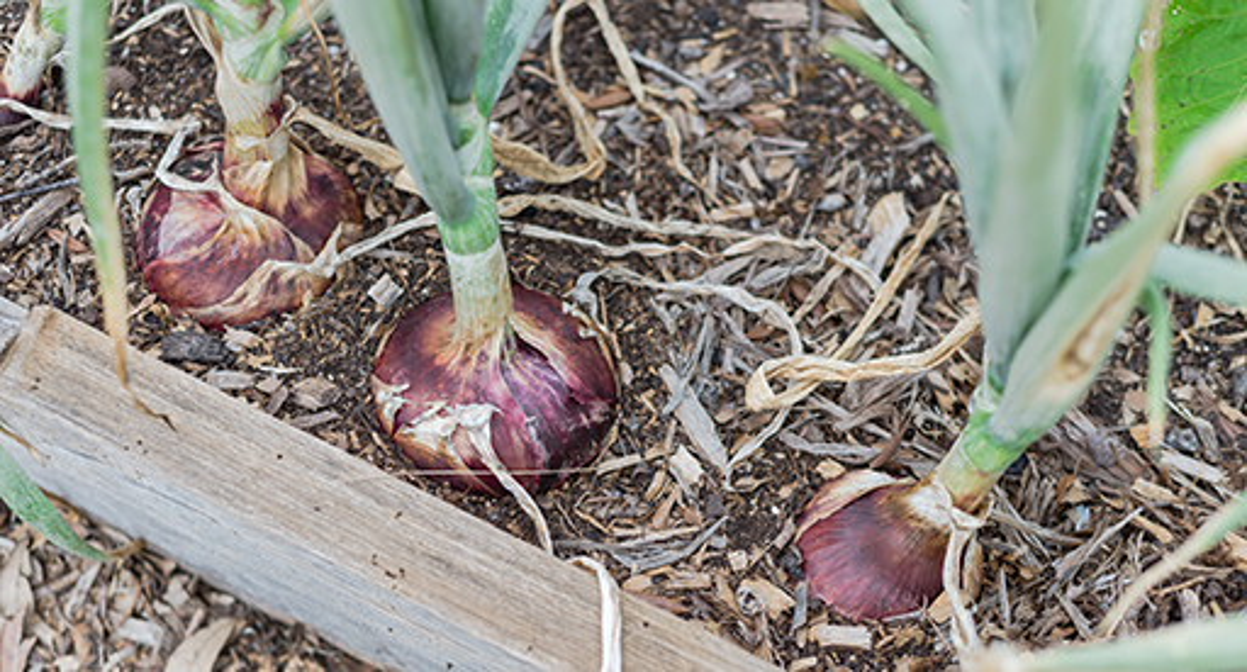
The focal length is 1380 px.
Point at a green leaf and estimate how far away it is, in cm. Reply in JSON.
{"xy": [1158, 359], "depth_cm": 34.2}
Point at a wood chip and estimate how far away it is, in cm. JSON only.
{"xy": [697, 422], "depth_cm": 52.6}
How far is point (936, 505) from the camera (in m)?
0.450
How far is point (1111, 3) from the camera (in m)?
0.350
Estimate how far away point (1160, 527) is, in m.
0.498
